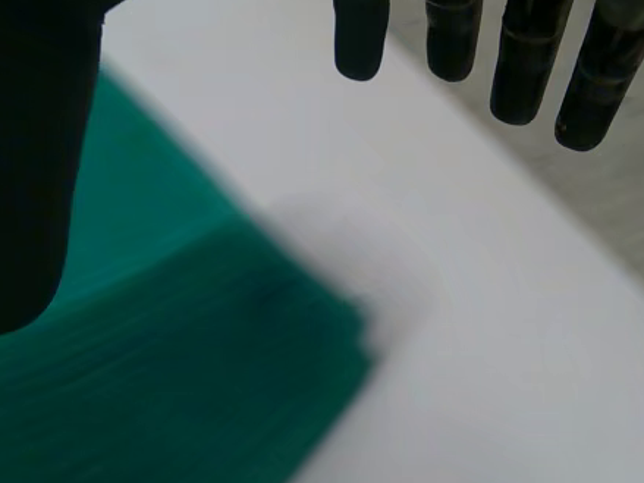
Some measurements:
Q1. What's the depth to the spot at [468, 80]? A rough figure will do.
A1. 0.60 meters

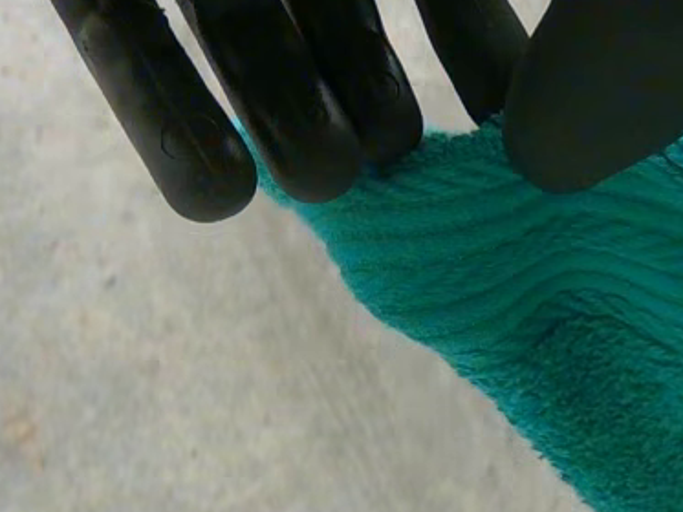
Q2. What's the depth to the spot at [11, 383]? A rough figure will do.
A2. 0.64 meters

